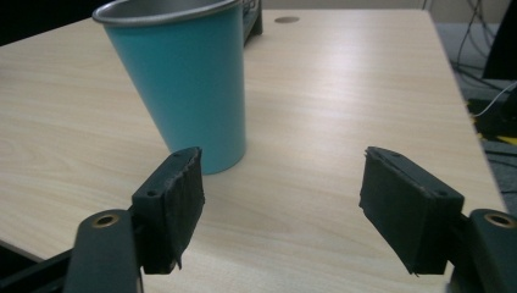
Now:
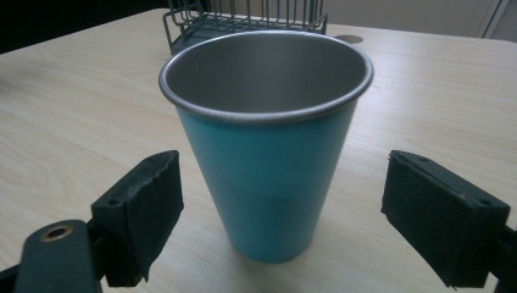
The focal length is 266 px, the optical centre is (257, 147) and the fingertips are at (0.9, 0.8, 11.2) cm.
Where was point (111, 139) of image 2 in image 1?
[71, 115]
